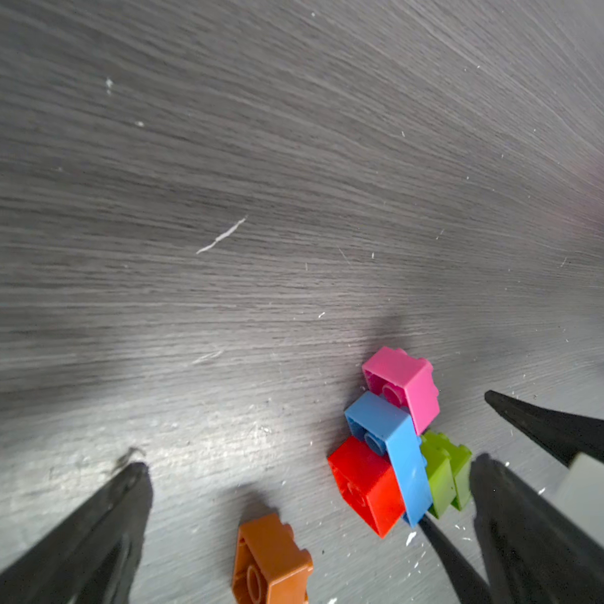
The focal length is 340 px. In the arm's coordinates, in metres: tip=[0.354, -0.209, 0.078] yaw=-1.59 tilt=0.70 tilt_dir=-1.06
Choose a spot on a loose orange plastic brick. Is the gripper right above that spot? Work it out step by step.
Loose orange plastic brick: at (270, 559)
Spot straight below the gripper: (223, 404)
Gap right in the image ≈ 0.009 m
Gap up in the image ≈ -0.058 m
Image right, in the arm's axes = (cos(yaw), sin(yaw)) = (cos(-1.59), sin(-1.59)) = (-0.019, -1.000)
Image up, in the arm's axes = (-sin(yaw), cos(yaw)) = (1.000, -0.019)
Move = gap right × image right + gap up × image up = 0.009 × (-0.019, -1.000) + (-0.058) × (1.000, -0.019) = (-0.058, -0.008) m
New position = tip + move = (0.354, -0.209) + (-0.058, -0.008) = (0.296, -0.217) m
Length of the move = √((-0.058)² + (-0.008)²) = 0.059 m
Lined up (within 0.02 m)? 0.059 ≥ 0.02, so no
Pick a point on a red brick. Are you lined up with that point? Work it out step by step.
Red brick: at (364, 486)
Spot straight below the gripper: (223, 404)
Gap right in the image ≈ 0.055 m
Gap up in the image ≈ -0.042 m
Image right, in the arm's axes = (cos(yaw), sin(yaw)) = (cos(-1.59), sin(-1.59)) = (-0.019, -1.000)
Image up, in the arm's axes = (-sin(yaw), cos(yaw)) = (1.000, -0.019)
Move = gap right × image right + gap up × image up = 0.055 × (-0.019, -1.000) + (-0.042) × (1.000, -0.019) = (-0.043, -0.054) m
New position = tip + move = (0.354, -0.209) + (-0.043, -0.054) = (0.311, -0.263) m
Length of the move = √((-0.043)² + (-0.054)²) = 0.069 m
Lined up (within 0.02 m)? 0.069 ≥ 0.02, so no
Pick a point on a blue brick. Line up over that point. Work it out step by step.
Blue brick: at (395, 454)
Spot straight below the gripper: (223, 404)
Gap right in the image ≈ 0.071 m
Gap up in the image ≈ -0.031 m
Image right, in the arm's axes = (cos(yaw), sin(yaw)) = (cos(-1.59), sin(-1.59)) = (-0.019, -1.000)
Image up, in the arm's axes = (-sin(yaw), cos(yaw)) = (1.000, -0.019)
Move = gap right × image right + gap up × image up = 0.071 × (-0.019, -1.000) + (-0.031) × (1.000, -0.019) = (-0.032, -0.070) m
New position = tip + move = (0.354, -0.209) + (-0.032, -0.070) = (0.322, -0.279) m
Length of the move = √((-0.032)² + (-0.070)²) = 0.077 m
Already lined up (within 0.02 m)? 0.077 ≥ 0.02, so no
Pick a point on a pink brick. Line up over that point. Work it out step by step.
Pink brick: at (403, 379)
Spot straight below the gripper: (223, 404)
Gap right in the image ≈ 0.080 m
Gap up in the image ≈ 0.002 m
Image right, in the arm's axes = (cos(yaw), sin(yaw)) = (cos(-1.59), sin(-1.59)) = (-0.019, -1.000)
Image up, in the arm's axes = (-sin(yaw), cos(yaw)) = (1.000, -0.019)
Move = gap right × image right + gap up × image up = 0.080 × (-0.019, -1.000) + 0.002 × (1.000, -0.019) = (0.000, -0.080) m
New position = tip + move = (0.354, -0.209) + (0.000, -0.080) = (0.354, -0.289) m
Length of the move = √(0.000² + (-0.080)²) = 0.080 m
Already lined up (within 0.02 m)? 0.080 ≥ 0.02, so no
